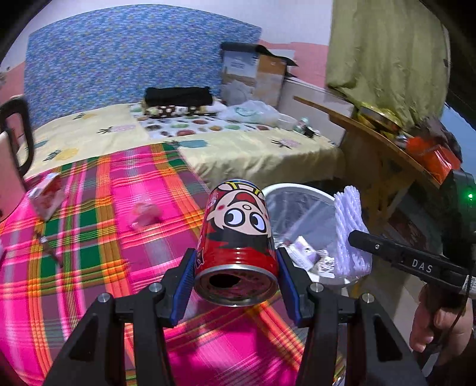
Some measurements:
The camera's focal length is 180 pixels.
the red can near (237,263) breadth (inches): 1.7
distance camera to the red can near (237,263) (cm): 8.4
